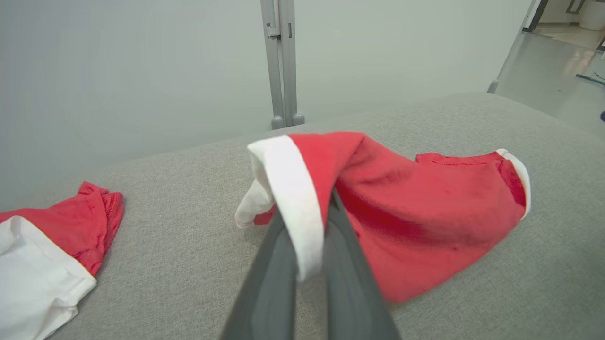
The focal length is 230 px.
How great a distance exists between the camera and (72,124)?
1.817 ft

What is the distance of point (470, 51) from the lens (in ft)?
2.758

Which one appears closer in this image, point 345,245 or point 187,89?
point 345,245

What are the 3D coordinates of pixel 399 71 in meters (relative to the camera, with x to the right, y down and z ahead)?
(0.331, -0.311, 0.785)

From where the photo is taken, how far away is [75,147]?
586 millimetres

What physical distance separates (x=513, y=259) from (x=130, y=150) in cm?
83.1

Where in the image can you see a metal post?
(287, 61)

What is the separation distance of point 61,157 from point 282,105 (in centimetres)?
62.2

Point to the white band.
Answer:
(293,198)

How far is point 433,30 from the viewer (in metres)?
0.737

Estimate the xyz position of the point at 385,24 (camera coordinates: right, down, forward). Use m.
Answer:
(0.246, -0.404, 0.671)

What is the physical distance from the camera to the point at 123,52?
508mm

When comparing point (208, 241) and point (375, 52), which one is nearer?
point (208, 241)

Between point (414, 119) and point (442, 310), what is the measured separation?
353 mm

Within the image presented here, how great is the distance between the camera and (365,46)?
69.0 cm

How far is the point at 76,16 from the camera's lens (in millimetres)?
444

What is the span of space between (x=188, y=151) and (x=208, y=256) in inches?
8.48

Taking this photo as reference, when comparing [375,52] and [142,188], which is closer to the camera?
[142,188]

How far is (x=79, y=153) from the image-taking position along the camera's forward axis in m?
0.599
